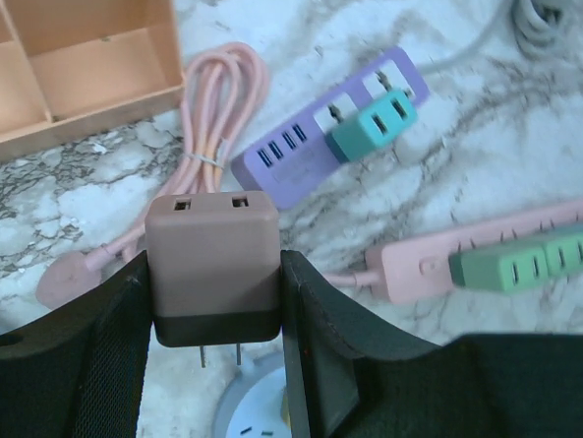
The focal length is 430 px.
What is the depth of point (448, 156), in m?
0.361
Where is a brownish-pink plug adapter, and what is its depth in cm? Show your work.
Location: (210, 230)
Edges: (209, 193), (220, 344)
Size in the image = √((220 - 209)² + (344 - 193)²) = 151 px
True size ≈ 4.7 cm
Distance from the camera = focal length × true size / size in the image = 430 × 4.7 / 151 = 13.4 cm
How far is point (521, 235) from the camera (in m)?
0.331
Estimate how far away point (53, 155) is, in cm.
27.6
